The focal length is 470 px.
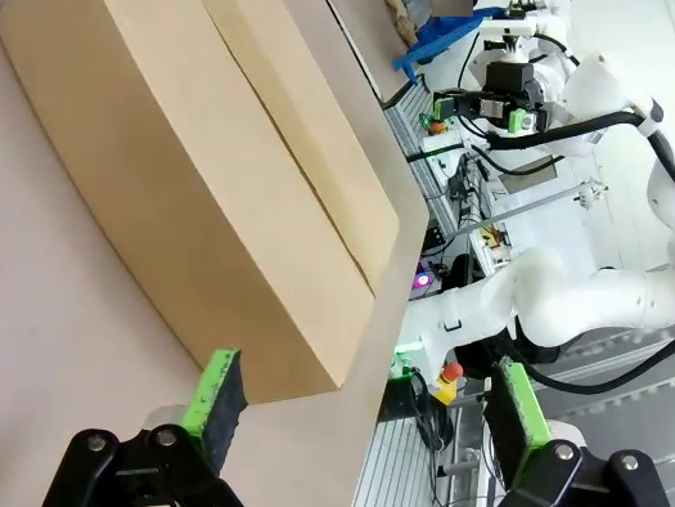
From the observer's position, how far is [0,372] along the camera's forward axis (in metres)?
0.20

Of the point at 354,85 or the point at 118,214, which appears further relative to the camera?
the point at 354,85

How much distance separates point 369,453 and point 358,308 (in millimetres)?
530

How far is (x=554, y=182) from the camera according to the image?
199.5 centimetres

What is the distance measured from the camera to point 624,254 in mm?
3568

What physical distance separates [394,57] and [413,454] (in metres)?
1.78

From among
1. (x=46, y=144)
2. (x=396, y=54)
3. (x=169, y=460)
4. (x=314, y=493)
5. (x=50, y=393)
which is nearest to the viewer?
(x=169, y=460)

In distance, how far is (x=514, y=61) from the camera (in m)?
0.55

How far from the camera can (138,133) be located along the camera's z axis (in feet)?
0.81

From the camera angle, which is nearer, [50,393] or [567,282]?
[50,393]

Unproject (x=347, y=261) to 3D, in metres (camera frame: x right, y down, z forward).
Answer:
(0.008, 0.007, 0.366)

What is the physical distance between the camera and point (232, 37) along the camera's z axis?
319 mm

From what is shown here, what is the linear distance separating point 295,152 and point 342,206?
0.07 meters

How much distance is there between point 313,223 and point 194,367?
14.0cm

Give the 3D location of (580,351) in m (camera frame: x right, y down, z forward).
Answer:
(1.975, 0.804, 3.395)

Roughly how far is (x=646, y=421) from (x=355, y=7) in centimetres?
304.4

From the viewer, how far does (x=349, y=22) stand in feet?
5.45

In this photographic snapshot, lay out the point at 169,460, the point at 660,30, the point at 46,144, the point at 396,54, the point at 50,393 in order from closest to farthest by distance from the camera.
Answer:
the point at 169,460 < the point at 50,393 < the point at 46,144 < the point at 396,54 < the point at 660,30

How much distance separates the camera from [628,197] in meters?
3.29

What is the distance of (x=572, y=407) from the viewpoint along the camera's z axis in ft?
9.79

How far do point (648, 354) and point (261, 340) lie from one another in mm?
3591

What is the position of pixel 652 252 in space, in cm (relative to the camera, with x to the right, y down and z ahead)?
(276.5, -0.1, 345.8)

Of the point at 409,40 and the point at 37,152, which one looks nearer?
the point at 37,152
